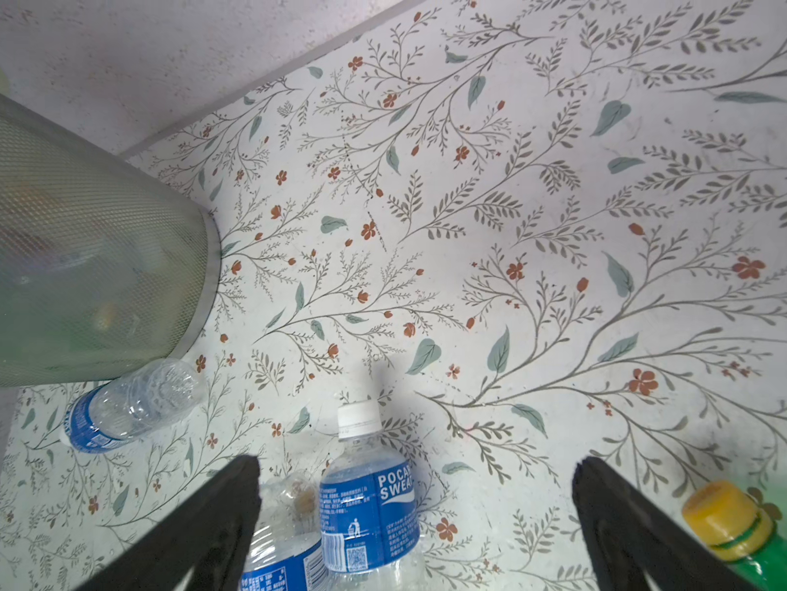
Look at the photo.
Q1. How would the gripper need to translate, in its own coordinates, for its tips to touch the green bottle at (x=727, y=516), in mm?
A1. Right 146mm, down 72mm and forward 34mm

